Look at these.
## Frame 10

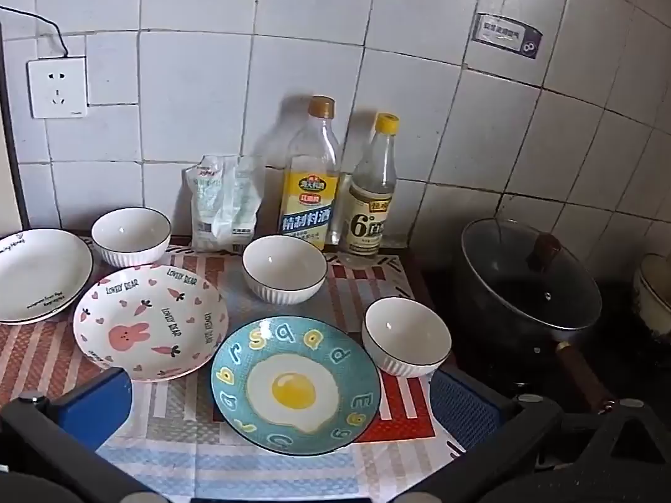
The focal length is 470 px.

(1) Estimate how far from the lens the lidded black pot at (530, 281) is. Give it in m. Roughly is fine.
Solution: 0.62 meters.
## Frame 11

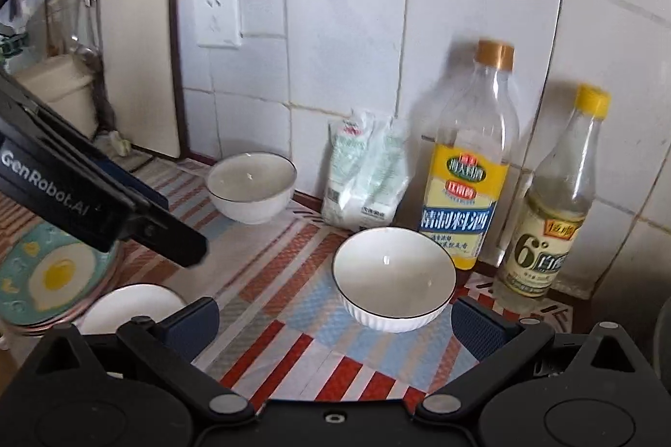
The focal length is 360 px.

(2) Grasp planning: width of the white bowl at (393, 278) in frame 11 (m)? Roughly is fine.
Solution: 0.12 meters.
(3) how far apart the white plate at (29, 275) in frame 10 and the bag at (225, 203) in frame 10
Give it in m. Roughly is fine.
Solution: 0.32 meters.
